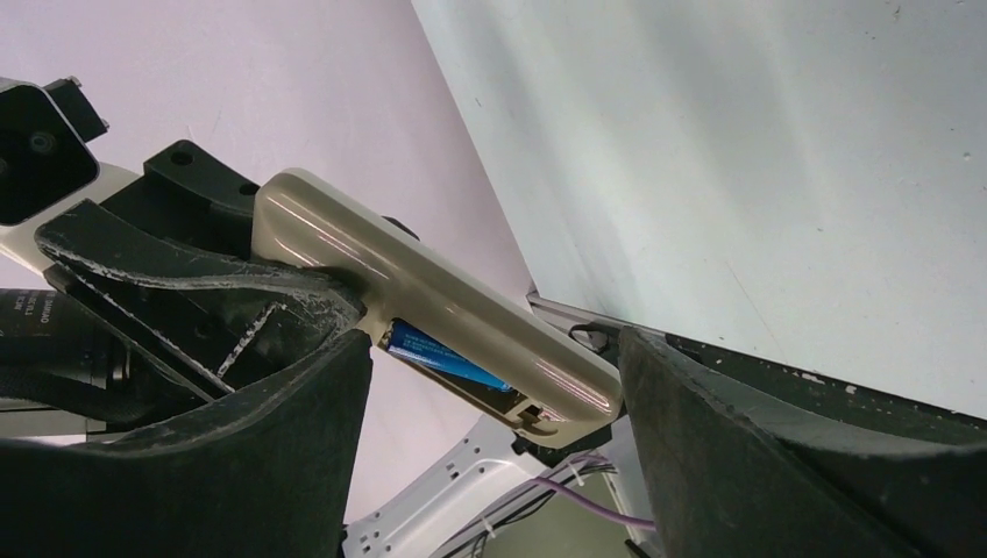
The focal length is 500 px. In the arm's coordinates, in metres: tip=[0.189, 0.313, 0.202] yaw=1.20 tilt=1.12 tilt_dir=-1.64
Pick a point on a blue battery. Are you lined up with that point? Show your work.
Blue battery: pixel (412, 345)
Where the gripper would land if lowered straight down: (496, 338)
Offset right in the picture ≈ -0.012 m
Offset up in the picture ≈ -0.008 m
Picture right, in the arm's axes = (cos(yaw), sin(yaw)) = (cos(1.20), sin(1.20)) = (0.362, 0.932)
Picture up, in the arm's axes = (-sin(yaw), cos(yaw)) = (-0.932, 0.362)
Move = offset right · picture right + offset up · picture up = -0.012 · (0.362, 0.932) + (-0.008) · (-0.932, 0.362) = (0.003, -0.014) m
Target = tip + move = (0.189, 0.313) + (0.003, -0.014) = (0.192, 0.299) m
Distance to move = √(0.003² + (-0.014)²) = 0.014 m
Lined up (within 0.02 m)? 0.014 < 0.02, so yes
